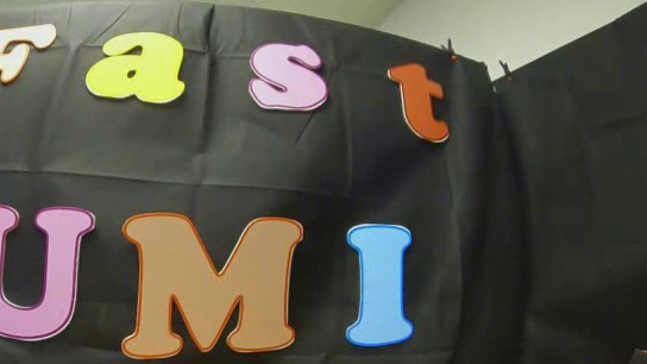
Depth comparison between the surface at (256, 295) and the surface at (479, 250): which is farther? Reply in plain English.
Answer:
the surface at (479, 250)
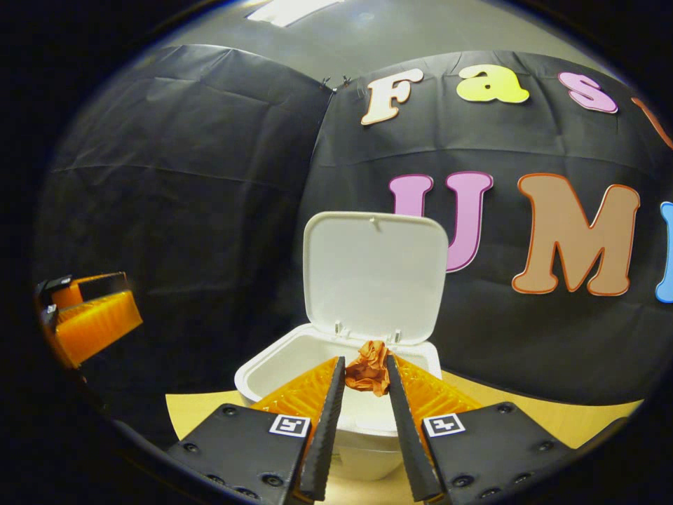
Depth comparison between the surface at (320, 373) and the surface at (388, 299): which is farther? Reply in plain English.
Answer:
the surface at (388, 299)
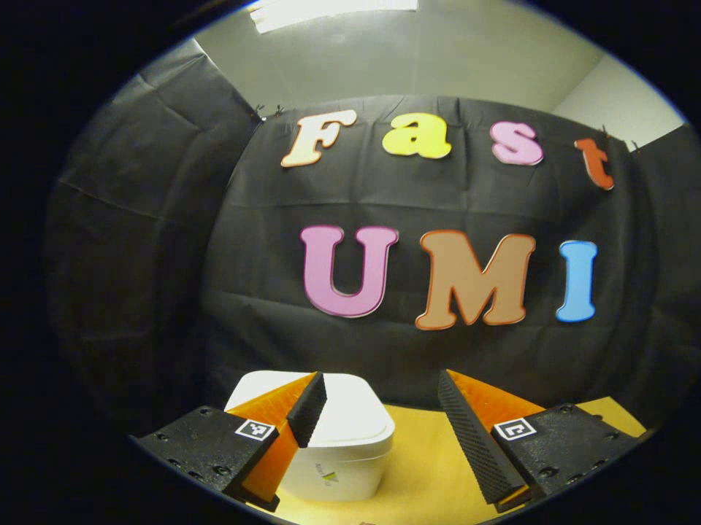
Depth comparison between the surface at (480, 216) and the surface at (331, 219): which is farther? Reply in plain English.
Answer:
the surface at (331, 219)
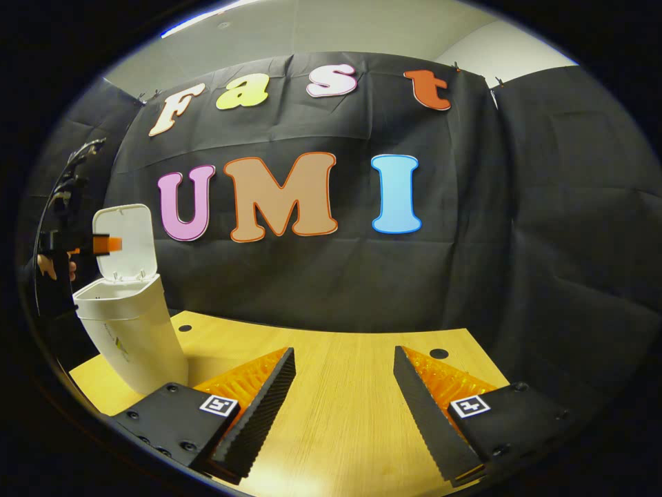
Depth comparison between the surface at (443, 174) and the wooden desk @ (349, 386): which is farther? Reply in plain English.
Answer:
the surface at (443, 174)
